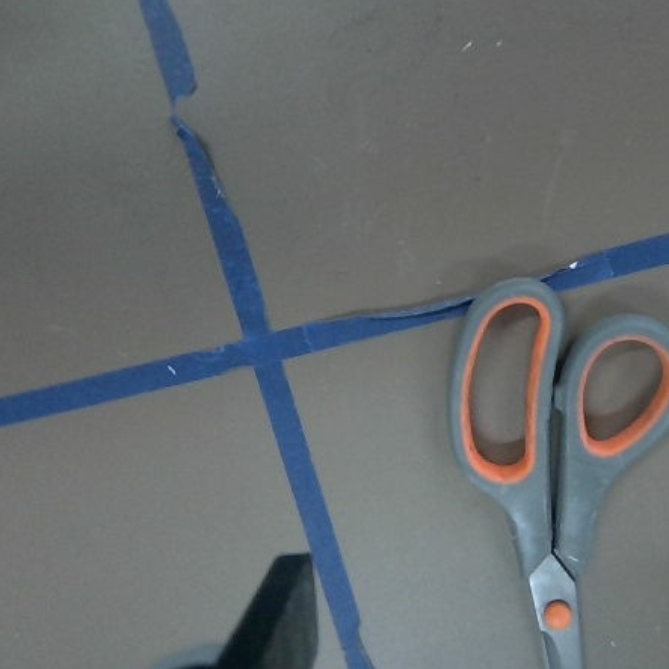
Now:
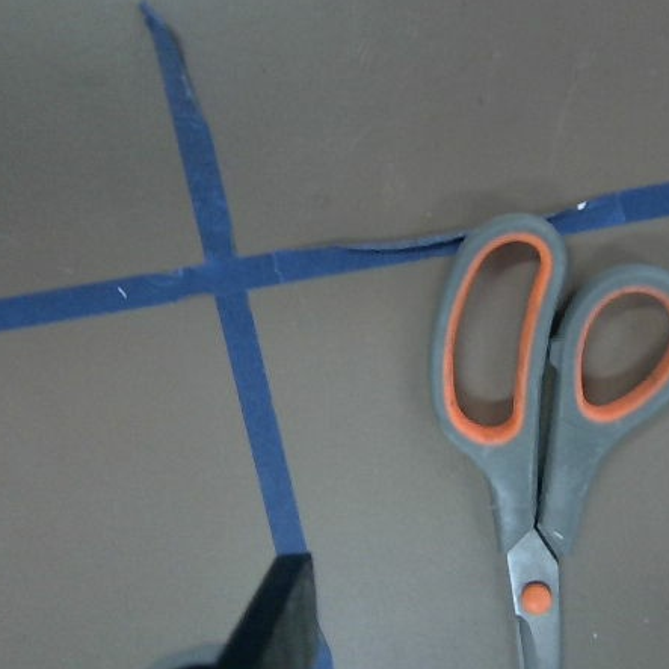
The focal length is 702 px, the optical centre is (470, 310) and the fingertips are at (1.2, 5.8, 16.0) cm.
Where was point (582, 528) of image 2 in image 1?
[594, 550]
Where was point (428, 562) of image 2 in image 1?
[458, 589]
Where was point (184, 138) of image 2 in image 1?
[218, 231]
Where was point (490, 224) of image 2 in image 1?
[493, 289]
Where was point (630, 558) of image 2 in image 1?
[640, 572]
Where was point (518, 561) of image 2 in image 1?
[539, 583]
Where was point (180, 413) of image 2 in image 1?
[230, 472]
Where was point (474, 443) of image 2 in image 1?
[493, 482]
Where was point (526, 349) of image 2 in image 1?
[533, 397]
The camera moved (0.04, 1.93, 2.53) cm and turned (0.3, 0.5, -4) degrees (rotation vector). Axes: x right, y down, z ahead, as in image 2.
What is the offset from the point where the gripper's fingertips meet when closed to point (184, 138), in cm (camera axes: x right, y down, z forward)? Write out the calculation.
Match in image 1: (218, 231)
Lens distortion: small
Without the rotation = (218, 231) rotated by (-0.3, -0.5, 4) degrees = (217, 217)
Disparity in y = 217 − 138 = 79 px
Pixels from centre = 217 − 310 = -93 px
Depth = (focal length × move down − pixels from centre × move ahead) / disparity = (702 × 1.93 − (-93) × 2.53) / 79 = (1354.86 − (-235.29)) / 79 = 1590.15 / 79 = 20.1 cm
Right of the camera = (x − centre x) × depth / focal length = (184 − 470) × 20.1 / 702 = -8.2 cm
Down from the camera = (y − centre y) × depth / focal length = (138 − 310) × 20.1 / 702 = -4.9 cm
Offset = (right, down, depth) − fingertips = (-8.2, -4.9, 20.1) − (1.2, 5.8, 16.0) = (-9.4, -10.7, 4.1) cm
If I closed now, would that point be between the fingertips? no
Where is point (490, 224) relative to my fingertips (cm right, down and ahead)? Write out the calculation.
Match in image 1: (493, 289)
Lens distortion: small
Without the rotation = (493, 289) rotated by (-0.3, -0.5, 4) degrees = (488, 294)
Disparity in y = 294 − 224 = 70 px
Pixels from centre = 294 − 310 = -16 px
Depth = (focal length × move down − pixels from centre × move ahead) / disparity = (702 × 1.93 − (-16) × 2.53) / 70 = (1354.86 − (-40.48)) / 70 = 1395.34 / 70 = 19.9 cm
Right of the camera = (x − centre x) × depth / focal length = (490 − 470) × 19.9 / 702 = 0.6 cm
Down from the camera = (y − centre y) × depth / focal length = (224 − 310) × 19.9 / 702 = -2.4 cm
Offset = (right, down, depth) − fingertips = (0.6, -2.4, 19.9) − (1.2, 5.8, 16.0) = (-0.6, -8.2, 3.9) cm
If I closed now, would that point be between the fingertips? no
